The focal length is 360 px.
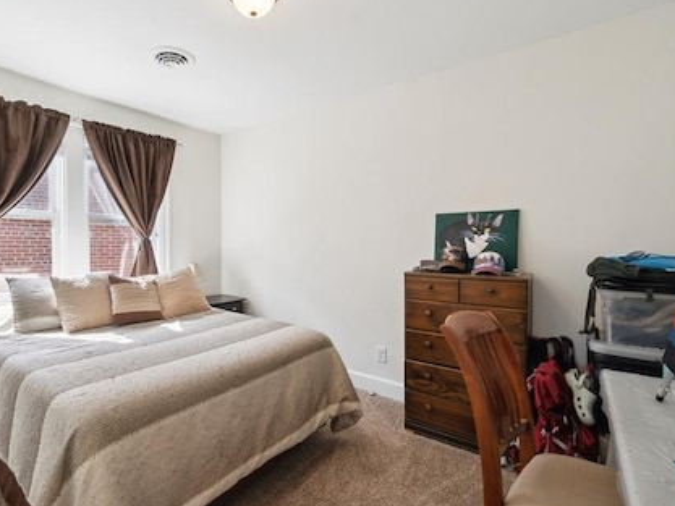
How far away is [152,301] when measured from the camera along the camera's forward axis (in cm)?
249

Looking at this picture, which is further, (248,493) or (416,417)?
(416,417)

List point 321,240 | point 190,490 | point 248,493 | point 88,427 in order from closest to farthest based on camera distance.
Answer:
point 88,427
point 190,490
point 248,493
point 321,240

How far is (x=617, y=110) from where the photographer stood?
2340mm

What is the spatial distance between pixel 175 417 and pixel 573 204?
253 centimetres

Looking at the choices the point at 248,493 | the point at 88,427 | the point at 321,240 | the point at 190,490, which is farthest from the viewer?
the point at 321,240

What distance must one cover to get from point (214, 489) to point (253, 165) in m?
3.03

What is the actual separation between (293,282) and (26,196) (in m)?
2.41

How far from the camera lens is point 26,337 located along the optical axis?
1873mm

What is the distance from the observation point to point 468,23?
222 cm

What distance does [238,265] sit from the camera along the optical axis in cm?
390

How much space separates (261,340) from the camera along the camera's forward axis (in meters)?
2.06

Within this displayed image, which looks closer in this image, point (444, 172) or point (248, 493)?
point (248, 493)

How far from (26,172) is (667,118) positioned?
13.5 feet

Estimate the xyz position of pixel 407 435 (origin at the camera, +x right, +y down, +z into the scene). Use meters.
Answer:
(0.42, 1.21, 2.51)

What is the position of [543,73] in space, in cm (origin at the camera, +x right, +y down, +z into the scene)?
(124, -114, 250)

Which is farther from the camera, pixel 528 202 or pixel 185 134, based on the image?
pixel 185 134

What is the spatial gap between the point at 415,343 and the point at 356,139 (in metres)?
1.73

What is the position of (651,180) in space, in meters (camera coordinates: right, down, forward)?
(1.66, -0.40, 2.29)

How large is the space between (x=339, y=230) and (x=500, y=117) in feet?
4.73

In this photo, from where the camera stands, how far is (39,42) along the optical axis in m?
1.95

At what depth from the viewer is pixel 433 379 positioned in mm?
2517

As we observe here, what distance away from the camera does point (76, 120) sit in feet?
8.76
